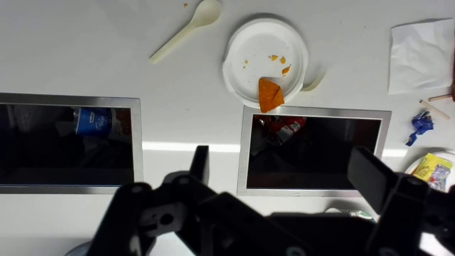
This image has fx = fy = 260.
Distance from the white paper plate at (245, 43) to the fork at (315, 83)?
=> ~14.4 centimetres
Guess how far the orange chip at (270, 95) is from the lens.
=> ~45.7 centimetres
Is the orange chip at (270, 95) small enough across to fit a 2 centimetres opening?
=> No
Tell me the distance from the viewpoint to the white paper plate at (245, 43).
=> ~44.2 centimetres
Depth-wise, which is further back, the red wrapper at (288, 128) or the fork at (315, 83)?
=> The red wrapper
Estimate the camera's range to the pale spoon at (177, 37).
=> ~42.7 centimetres
